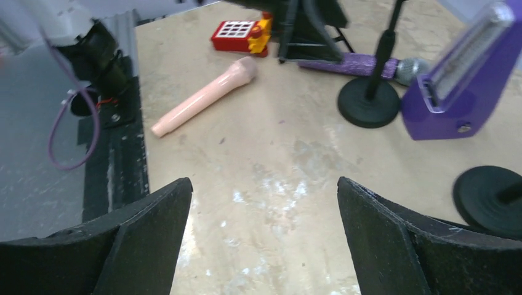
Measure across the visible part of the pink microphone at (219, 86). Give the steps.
Real span ≈ 23.2 cm
Edges: (153, 131), (256, 62)
Span in the image = √((256 - 153)² + (131 - 62)²) = 124 px
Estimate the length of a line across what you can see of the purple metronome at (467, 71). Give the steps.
Real span ≈ 9.8 cm
Edges: (446, 50), (498, 100)
Span in the image = √((498 - 446)² + (100 - 50)²) = 72 px
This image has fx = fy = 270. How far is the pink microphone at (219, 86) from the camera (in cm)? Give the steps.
Depth = focal length × real span / span in the image = 270 × 23.2 / 124 = 50.5 cm
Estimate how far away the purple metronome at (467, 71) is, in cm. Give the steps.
Depth = focal length × real span / span in the image = 270 × 9.8 / 72 = 36.8 cm
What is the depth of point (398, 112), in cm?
46.0
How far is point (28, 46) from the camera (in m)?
0.686
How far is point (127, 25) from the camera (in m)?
0.691
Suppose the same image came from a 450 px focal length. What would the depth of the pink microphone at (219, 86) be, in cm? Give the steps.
Depth = focal length × real span / span in the image = 450 × 23.2 / 124 = 84.2 cm
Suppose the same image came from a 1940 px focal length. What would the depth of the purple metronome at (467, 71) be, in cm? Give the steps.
Depth = focal length × real span / span in the image = 1940 × 9.8 / 72 = 264.1 cm
